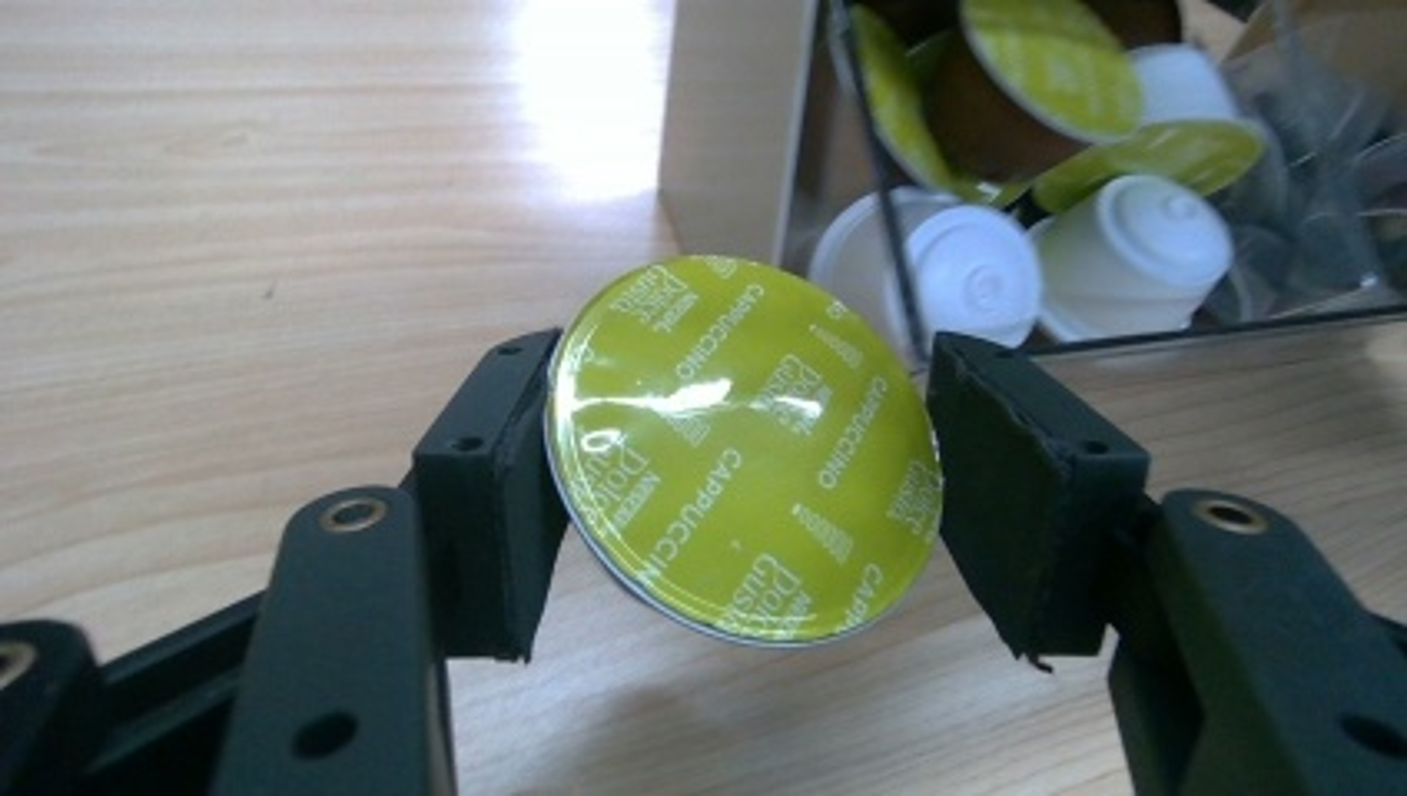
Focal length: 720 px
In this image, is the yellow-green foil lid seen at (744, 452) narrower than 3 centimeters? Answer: No.
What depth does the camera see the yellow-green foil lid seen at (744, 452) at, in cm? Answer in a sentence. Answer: The distance between the lens and the yellow-green foil lid seen at (744, 452) is 7.9 centimeters.
